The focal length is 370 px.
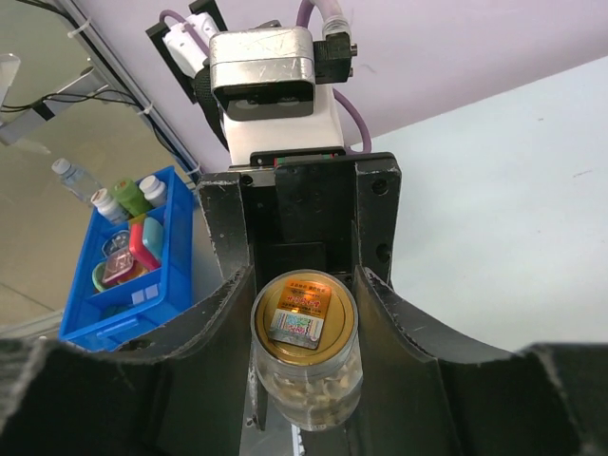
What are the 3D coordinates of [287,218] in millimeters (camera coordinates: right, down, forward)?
(-11, -7, 204)

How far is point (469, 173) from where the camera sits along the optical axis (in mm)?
621

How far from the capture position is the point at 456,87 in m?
0.75

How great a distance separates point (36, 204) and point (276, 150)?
870 millimetres

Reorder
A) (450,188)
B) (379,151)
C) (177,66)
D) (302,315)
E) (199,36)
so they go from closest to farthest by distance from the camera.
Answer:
(302,315) < (199,36) < (177,66) < (450,188) < (379,151)

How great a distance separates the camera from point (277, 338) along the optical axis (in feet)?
0.44

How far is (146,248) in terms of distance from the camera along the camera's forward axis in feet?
2.02

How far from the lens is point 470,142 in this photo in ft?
2.17

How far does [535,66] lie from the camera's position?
73.0cm

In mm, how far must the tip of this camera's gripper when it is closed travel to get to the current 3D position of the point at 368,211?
55

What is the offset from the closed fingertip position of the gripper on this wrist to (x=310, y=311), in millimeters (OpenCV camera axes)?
(2, 14, -8)

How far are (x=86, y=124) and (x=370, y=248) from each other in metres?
0.73

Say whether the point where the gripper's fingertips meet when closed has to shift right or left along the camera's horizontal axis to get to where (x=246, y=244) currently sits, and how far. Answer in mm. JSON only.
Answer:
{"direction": "left", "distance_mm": 31}

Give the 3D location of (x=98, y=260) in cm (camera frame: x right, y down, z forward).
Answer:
(-41.0, 5.9, 72.0)

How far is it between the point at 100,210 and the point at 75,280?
16.6 centimetres

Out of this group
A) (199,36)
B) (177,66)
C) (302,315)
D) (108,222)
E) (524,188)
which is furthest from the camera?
(108,222)

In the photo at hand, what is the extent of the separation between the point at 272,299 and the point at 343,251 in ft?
0.27

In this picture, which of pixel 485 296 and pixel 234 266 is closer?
pixel 234 266

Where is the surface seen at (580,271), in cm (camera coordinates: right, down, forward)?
(34.6, 5.2, 46.6)

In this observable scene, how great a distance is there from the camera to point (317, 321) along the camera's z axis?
0.454 feet

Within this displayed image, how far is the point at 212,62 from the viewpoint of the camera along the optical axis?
0.511 feet

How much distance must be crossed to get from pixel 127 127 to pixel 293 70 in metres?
0.69

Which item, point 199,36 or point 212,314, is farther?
point 199,36

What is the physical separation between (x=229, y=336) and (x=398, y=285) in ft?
1.60

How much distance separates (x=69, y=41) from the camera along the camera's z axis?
0.59 meters

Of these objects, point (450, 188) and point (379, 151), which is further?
point (379, 151)

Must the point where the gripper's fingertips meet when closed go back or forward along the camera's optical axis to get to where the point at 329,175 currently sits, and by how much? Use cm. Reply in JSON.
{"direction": "forward", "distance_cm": 4.2}
